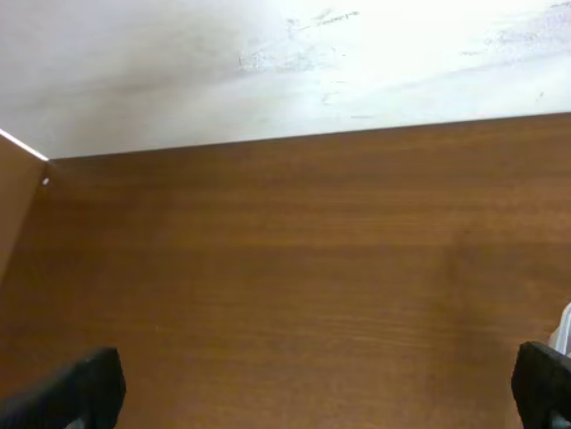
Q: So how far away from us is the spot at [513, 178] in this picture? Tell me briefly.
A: Approximately 41.8 cm.
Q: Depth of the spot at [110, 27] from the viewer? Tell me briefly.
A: Close to 41.8 cm.
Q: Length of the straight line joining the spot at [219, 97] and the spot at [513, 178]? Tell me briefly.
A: Just about 34.2 cm.
